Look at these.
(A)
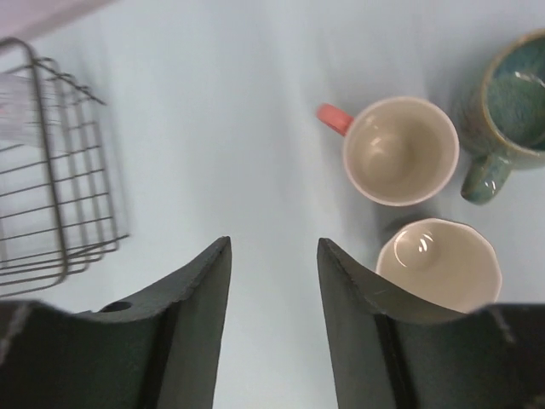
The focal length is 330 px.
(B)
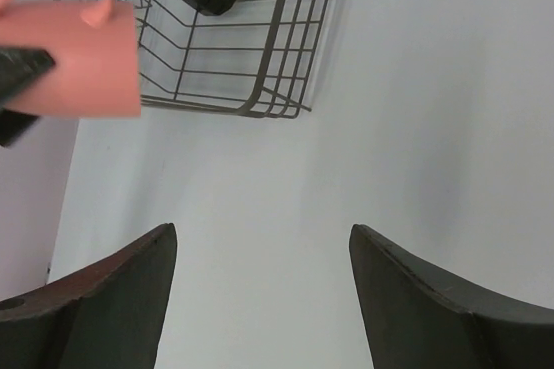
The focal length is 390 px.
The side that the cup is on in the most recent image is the left.
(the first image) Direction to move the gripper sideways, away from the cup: left.
